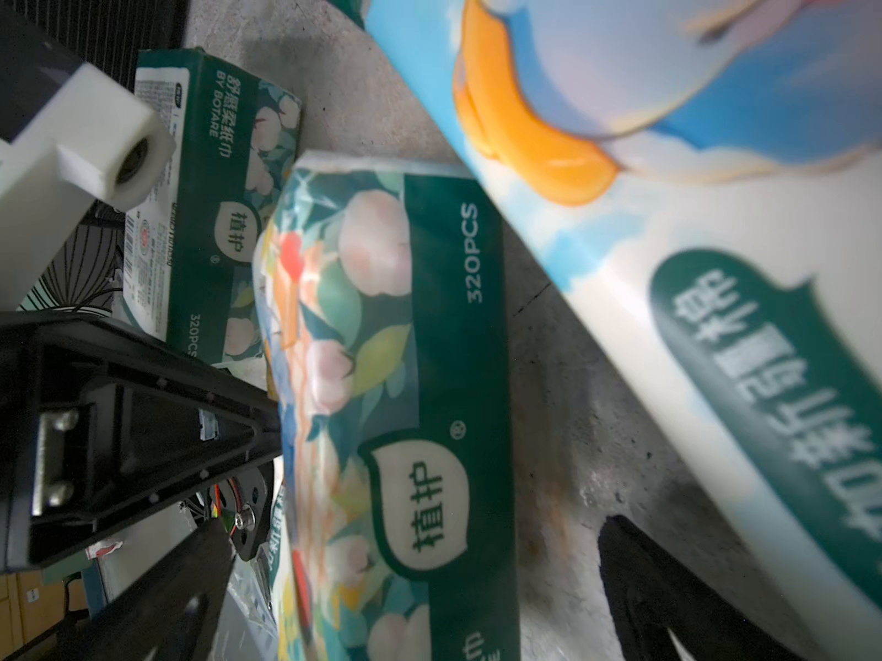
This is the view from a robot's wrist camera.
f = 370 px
- lateral correction for the green pack @ (193, 230): left
- the green pack @ (193, 230) distance along gripper axis (centimetres): 11.4
- wrist-cam vertical offset from the tool axis to the green pack @ (193, 230) (centimetres): up 4.7
